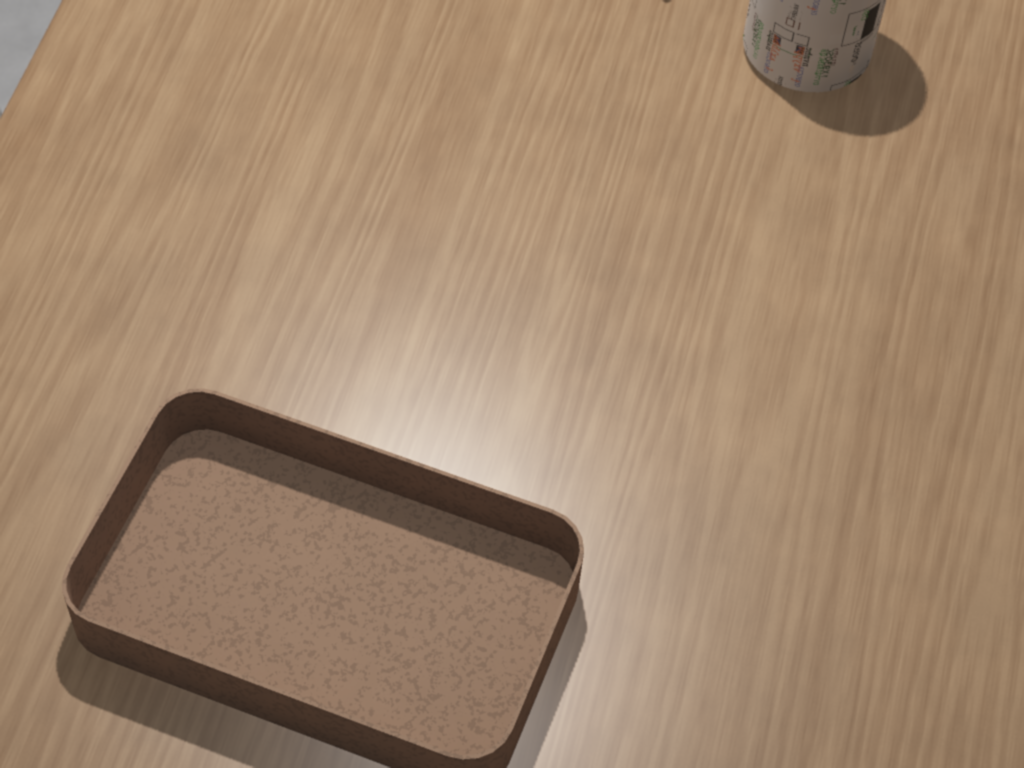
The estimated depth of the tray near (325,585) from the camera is 107.0cm.
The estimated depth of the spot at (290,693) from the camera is 99.5cm.
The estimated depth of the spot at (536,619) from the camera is 106.4cm.
